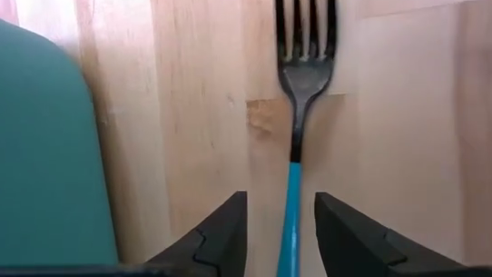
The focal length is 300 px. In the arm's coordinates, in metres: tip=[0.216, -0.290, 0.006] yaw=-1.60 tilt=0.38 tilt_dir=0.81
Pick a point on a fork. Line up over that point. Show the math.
Fork: at (300, 150)
Spot straight below the gripper: (287, 197)
Gap right in the picture ≈ 0.004 m
Gap up in the picture ≈ 0.019 m
Picture right, in the arm's axes = (cos(yaw), sin(yaw)) = (cos(-1.60), sin(-1.60)) = (-0.029, -1.000)
Picture up, in the arm's axes = (-sin(yaw), cos(yaw)) = (1.000, -0.029)
Move = gap right · picture right + gap up · picture up = 0.004 · (-0.029, -1.000) + 0.019 · (1.000, -0.029) = (0.019, -0.005) m
Target = tip + move = (0.216, -0.290) + (0.019, -0.005) = (0.235, -0.295) m
Length of the move = √(0.019² + (-0.005)²) = 0.01965 m
Already lined up (within 0.02 m)? 0.01965 < 0.02, so yes
